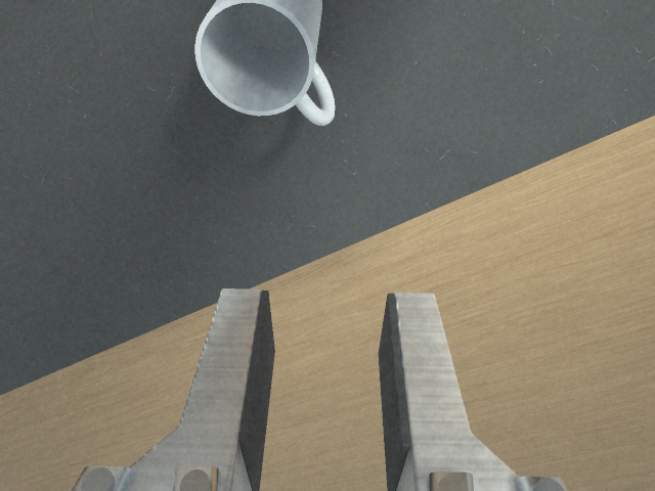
Q1. Distance from the jaw tips to the mug at (264, 56) along the approach axis?
A1. 272 mm ahead.

Q2. how far from the spot at (204, 282) are the gripper tips right now
A2. Approximately 449 mm.

Q3. Which way should the end effector shift to line up with the mug at (264, 56), left or right?
A3. Left.

Q4. fingertips—the spot at (165, 24) distance?
A4. Looks like 321 mm.

Q5. Measure the gap from the fingertips to the spot at (484, 142).
A5. My estimate: 340 mm.

